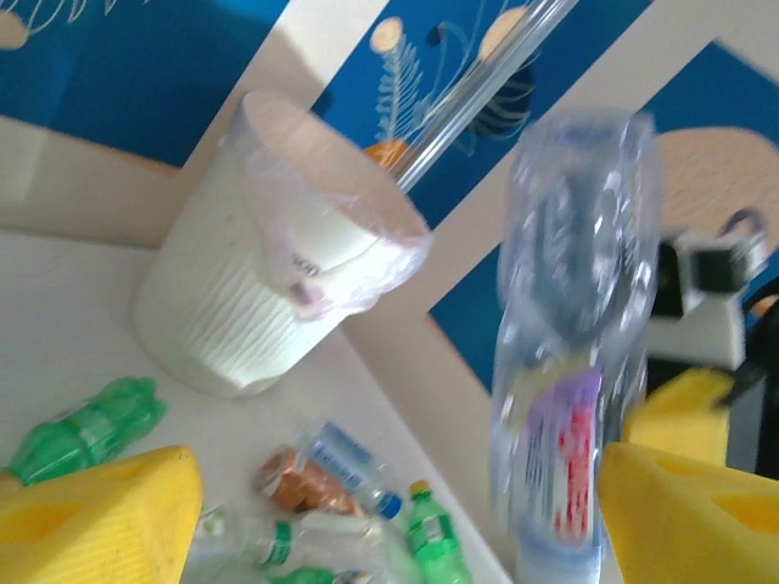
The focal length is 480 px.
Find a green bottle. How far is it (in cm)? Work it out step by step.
Pixel: (433, 542)
Opposite edges: (410, 544), (453, 529)
Apparent span = √((453 - 410)² + (544 - 529)²) = 46 px
True span ≈ 5.9 cm
Depth = focal length · true span / apparent span = 480 · 5.9 / 46 = 61.6 cm
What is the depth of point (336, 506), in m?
0.53
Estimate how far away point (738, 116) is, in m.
0.67
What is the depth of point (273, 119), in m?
0.59
